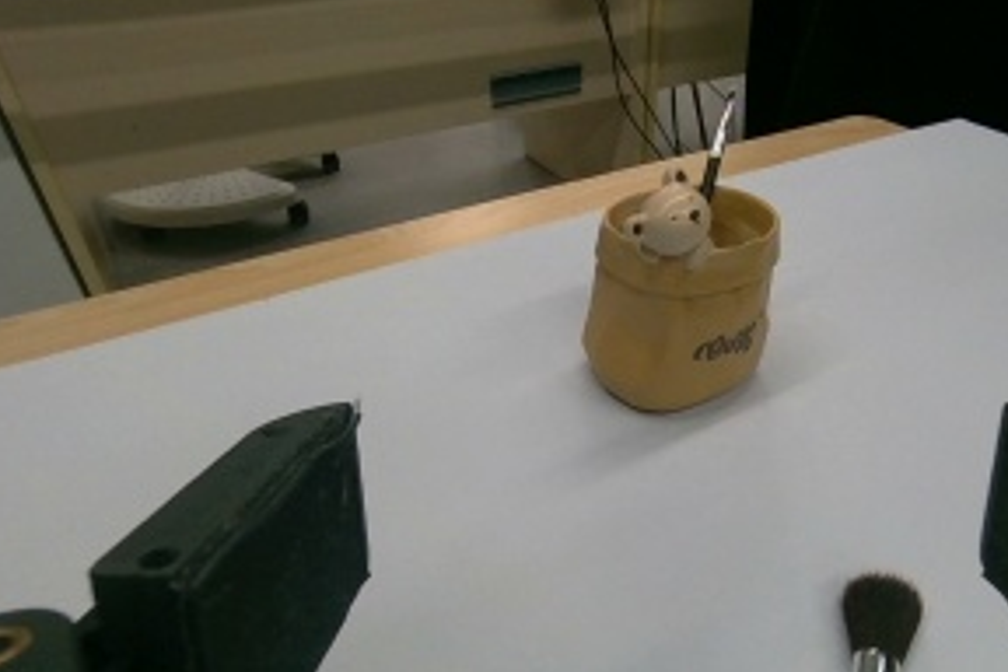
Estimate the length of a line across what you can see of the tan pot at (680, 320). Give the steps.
True size ≈ 7.4 cm
Edges: (594, 285), (764, 308)
Apparent size = √((764 − 594)² + (308 − 285)²) = 172 px
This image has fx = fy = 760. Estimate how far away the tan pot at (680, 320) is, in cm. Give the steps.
Depth = focal length × true size ÷ apparent size = 760 × 7.4 ÷ 172 = 32.7 cm
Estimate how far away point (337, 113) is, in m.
1.40
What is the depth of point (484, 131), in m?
2.44
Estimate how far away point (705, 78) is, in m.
1.77
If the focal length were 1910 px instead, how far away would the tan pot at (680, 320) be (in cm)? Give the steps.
Depth = focal length × true size ÷ apparent size = 1910 × 7.4 ÷ 172 = 82.2 cm
